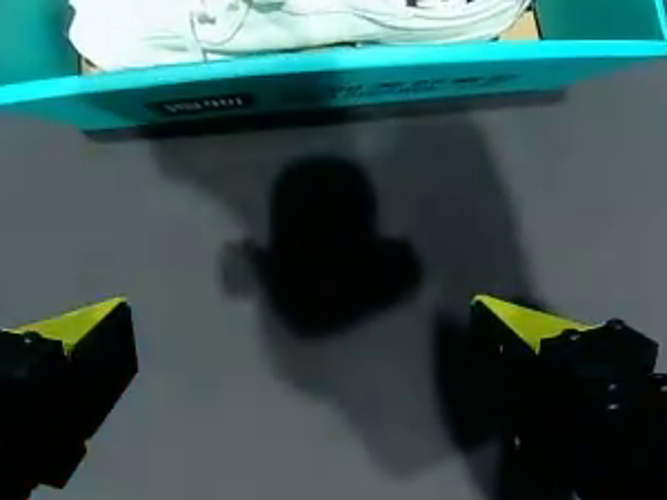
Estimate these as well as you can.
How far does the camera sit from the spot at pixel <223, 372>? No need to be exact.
13 in.
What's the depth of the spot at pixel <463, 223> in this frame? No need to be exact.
13 in.
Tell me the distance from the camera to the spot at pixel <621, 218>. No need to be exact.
14 in.
